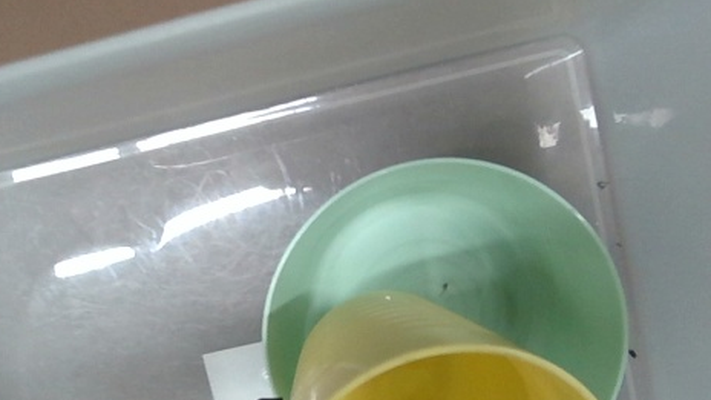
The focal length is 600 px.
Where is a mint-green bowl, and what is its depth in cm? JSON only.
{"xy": [461, 233], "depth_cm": 23.7}
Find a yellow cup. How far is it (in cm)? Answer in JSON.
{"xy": [420, 394], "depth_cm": 22.0}
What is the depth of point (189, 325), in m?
0.247
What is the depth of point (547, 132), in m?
0.233
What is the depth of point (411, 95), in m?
0.234
